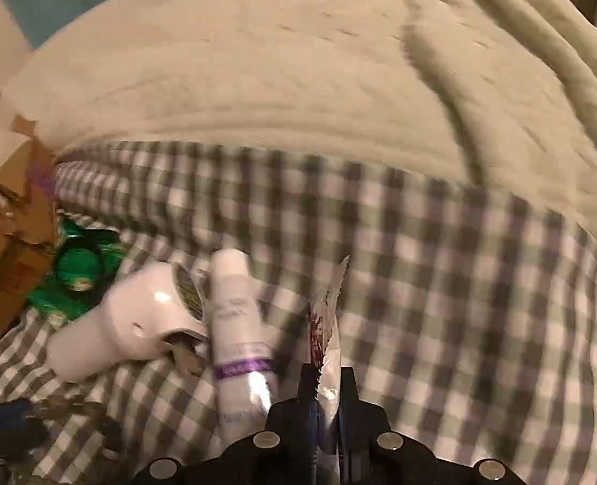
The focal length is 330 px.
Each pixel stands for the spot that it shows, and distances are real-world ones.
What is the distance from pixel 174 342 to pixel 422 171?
0.480 ft

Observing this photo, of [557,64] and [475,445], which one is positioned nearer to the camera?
[475,445]

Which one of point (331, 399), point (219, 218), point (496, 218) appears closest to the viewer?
point (331, 399)

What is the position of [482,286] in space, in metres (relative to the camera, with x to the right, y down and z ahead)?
(0.079, 0.017, 0.126)

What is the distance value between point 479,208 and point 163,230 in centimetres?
17.2

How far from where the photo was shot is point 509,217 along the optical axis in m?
0.125

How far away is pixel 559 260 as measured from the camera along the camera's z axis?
115 mm

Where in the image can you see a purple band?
(245,368)

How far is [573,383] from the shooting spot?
3.76 inches

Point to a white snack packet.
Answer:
[328,327]

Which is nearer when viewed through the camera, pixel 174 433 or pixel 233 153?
pixel 174 433

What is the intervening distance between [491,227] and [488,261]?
0.015 m

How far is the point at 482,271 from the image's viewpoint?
0.417ft

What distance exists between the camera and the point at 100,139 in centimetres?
22.9

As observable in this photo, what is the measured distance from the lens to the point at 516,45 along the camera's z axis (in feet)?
0.701

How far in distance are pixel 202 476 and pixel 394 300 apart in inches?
4.28

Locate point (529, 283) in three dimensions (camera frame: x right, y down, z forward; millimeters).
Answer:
(99, 15, 116)

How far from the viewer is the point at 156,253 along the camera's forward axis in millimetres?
188

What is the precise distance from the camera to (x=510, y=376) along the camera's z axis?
108 millimetres
